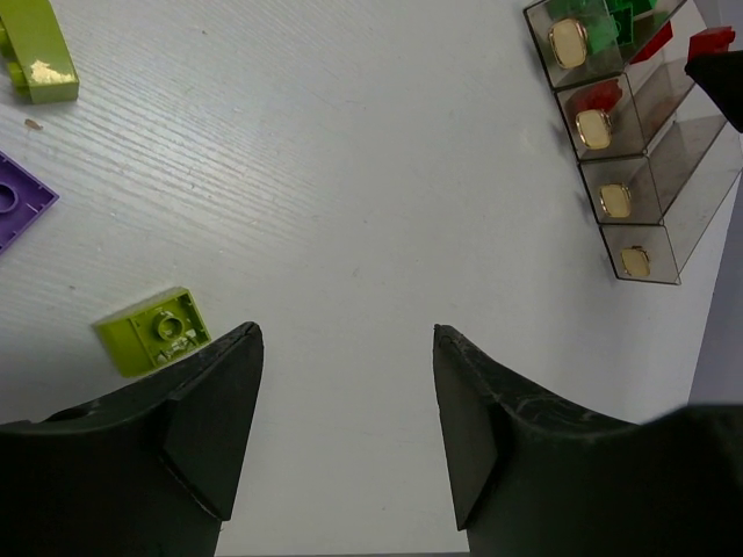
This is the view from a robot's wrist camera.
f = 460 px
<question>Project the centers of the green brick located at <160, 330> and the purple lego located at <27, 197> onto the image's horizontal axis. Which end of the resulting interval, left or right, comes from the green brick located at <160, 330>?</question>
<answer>right</answer>
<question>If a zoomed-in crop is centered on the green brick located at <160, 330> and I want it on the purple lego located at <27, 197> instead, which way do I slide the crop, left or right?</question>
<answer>left</answer>
